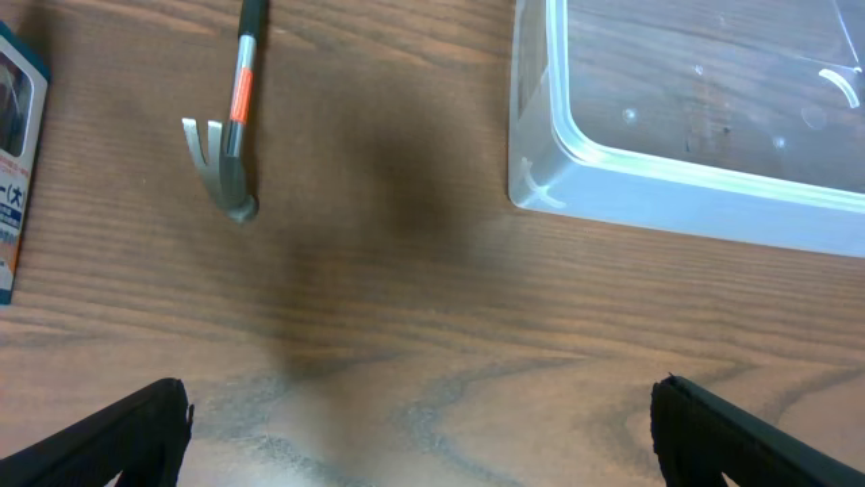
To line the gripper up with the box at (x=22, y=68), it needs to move 212mm left.
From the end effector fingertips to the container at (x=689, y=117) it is 309mm.
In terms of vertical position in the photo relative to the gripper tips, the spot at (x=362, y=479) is further down.
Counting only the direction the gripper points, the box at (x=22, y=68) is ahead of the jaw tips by 169mm.
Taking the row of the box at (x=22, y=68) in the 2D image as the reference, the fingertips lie below it.
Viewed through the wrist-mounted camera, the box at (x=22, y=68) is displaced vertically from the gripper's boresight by 55mm up.
